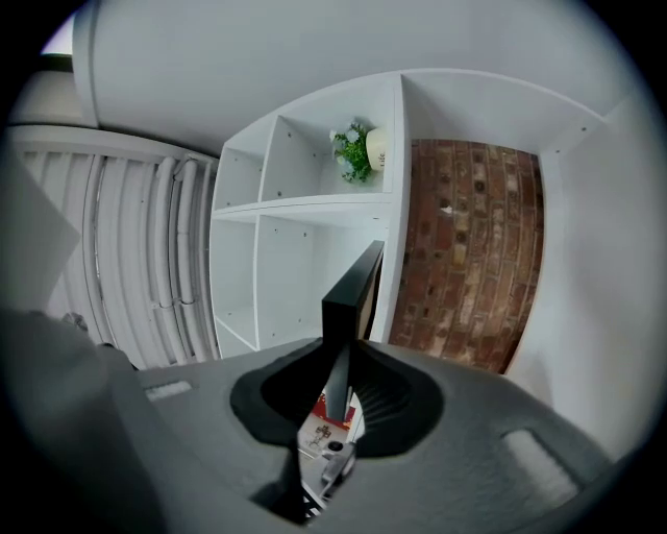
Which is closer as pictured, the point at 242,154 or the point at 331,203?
the point at 331,203

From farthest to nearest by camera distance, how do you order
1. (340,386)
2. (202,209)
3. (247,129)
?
(202,209)
(247,129)
(340,386)

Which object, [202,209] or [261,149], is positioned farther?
[202,209]

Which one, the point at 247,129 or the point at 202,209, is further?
the point at 202,209

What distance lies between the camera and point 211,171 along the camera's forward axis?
94.5 cm

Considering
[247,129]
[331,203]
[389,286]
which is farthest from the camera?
[247,129]

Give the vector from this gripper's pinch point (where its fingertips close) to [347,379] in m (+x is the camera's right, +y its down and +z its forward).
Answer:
(0.015, 0.027, -0.009)

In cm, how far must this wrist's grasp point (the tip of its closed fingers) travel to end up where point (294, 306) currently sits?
47.3

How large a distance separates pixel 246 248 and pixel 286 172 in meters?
0.419

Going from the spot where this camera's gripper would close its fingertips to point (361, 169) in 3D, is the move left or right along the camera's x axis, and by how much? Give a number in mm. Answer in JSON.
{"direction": "right", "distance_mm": 83}

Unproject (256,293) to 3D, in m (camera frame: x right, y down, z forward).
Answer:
(-0.215, 0.078, 0.400)

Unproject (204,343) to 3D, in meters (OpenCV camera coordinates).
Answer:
(-1.148, 0.689, 1.062)

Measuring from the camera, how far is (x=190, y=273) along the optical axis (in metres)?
0.923

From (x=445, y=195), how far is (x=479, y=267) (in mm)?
262

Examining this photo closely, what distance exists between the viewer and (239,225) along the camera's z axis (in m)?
0.623

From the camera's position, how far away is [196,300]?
3.277 feet

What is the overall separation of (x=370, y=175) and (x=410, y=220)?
0.654 feet

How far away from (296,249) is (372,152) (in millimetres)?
376

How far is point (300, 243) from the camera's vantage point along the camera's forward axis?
1.750 ft

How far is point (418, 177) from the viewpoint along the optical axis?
0.470m

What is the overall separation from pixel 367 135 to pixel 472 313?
648 mm

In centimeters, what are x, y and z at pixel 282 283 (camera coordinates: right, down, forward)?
(-16.8, 5.8, 48.5)

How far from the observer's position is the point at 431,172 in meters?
0.448

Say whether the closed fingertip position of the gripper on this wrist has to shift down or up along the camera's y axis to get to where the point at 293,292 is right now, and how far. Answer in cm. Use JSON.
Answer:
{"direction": "down", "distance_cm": 4.3}

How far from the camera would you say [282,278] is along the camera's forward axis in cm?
48.2

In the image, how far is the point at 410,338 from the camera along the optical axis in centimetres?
52.6

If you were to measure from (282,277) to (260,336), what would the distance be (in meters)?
0.192
